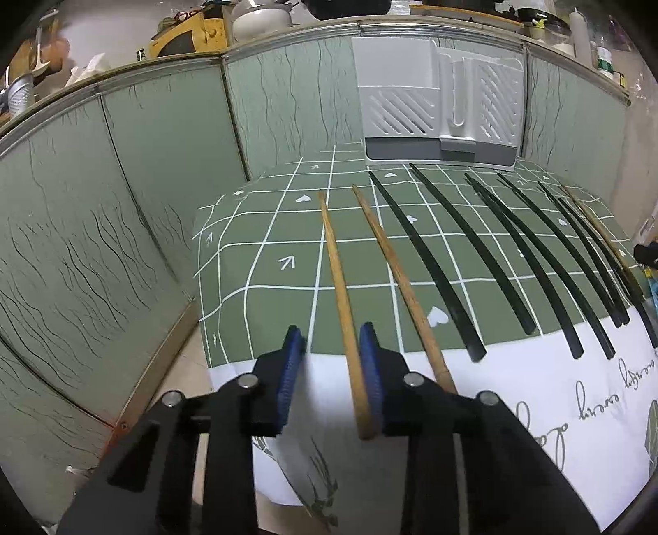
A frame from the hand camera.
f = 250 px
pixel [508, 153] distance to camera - 271mm.
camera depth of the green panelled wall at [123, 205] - 410mm.
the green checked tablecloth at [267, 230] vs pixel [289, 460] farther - The green checked tablecloth at [267, 230].
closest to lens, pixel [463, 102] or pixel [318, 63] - Pixel [463, 102].
